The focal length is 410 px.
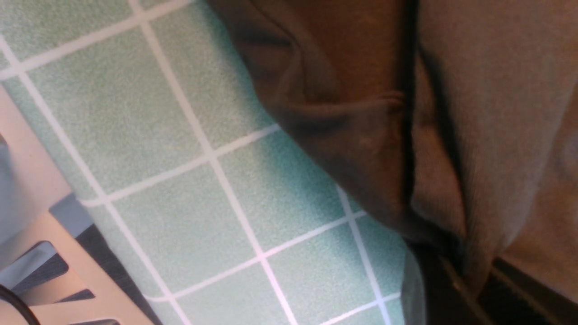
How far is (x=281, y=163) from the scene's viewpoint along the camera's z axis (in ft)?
0.490

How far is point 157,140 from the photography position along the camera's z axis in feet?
0.460

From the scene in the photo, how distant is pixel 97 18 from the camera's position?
0.123 metres

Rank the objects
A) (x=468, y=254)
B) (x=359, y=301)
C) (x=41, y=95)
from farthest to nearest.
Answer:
1. (x=359, y=301)
2. (x=41, y=95)
3. (x=468, y=254)

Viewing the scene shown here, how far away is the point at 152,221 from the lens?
0.152 metres

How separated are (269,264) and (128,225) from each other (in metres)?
0.056

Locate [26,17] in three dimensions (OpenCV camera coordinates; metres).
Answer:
(-0.079, -0.045, 0.121)

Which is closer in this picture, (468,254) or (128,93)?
(468,254)

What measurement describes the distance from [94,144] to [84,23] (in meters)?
0.039

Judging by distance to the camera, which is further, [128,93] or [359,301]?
[359,301]

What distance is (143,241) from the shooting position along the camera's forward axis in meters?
0.154

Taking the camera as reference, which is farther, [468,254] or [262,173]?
[262,173]

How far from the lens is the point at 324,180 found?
155 millimetres

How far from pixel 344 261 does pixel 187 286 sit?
6.5 centimetres

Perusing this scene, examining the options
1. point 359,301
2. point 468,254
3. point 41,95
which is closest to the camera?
point 468,254

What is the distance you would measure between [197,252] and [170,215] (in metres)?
0.019

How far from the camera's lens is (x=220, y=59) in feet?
0.435

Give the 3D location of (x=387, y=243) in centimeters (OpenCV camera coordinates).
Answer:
(3.8, 3.1, 17.0)

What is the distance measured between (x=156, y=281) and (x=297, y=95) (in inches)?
3.72

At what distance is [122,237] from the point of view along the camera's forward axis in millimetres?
153

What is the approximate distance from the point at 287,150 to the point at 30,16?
3.48 inches

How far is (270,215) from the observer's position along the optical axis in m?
0.157

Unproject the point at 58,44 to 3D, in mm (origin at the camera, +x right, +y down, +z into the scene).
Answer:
(-72, -38, 124)
